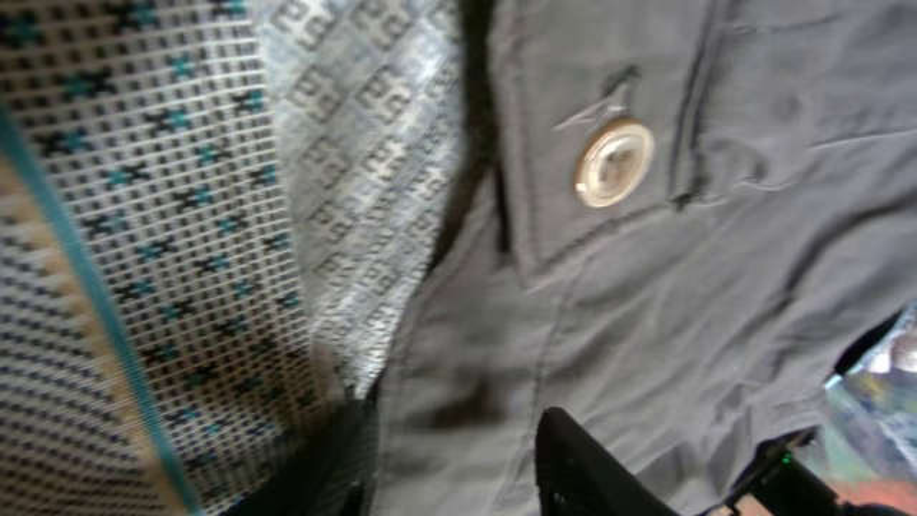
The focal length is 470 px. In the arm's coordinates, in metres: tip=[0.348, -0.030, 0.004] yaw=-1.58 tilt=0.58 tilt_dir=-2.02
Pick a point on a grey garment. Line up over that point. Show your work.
Grey garment: pixel (661, 313)
Where the gripper would land: (444, 405)
Error right in the image: about 0.068 m
Error up in the image: about -0.007 m, ignoring height (the point only appears above the landing spot because of the viewpoint)
Image right, in the arm's axes = (cos(yaw), sin(yaw)) = (cos(-1.58), sin(-1.58)) = (-0.009, -1.000)
Image up, in the arm's axes = (-sin(yaw), cos(yaw)) = (1.000, -0.009)
Move = error right * image right + error up * image up = 0.068 * (-0.009, -1.000) + (-0.007) * (1.000, -0.009) = (-0.008, -0.068) m
Target = tip + move = (0.348, -0.030) + (-0.008, -0.068) = (0.340, -0.098) m
Distance to move = sqrt((-0.008)^2 + (-0.068)^2) = 0.068 m
Lined up before the move (within 0.02 m)? 0.068 >= 0.02, so no
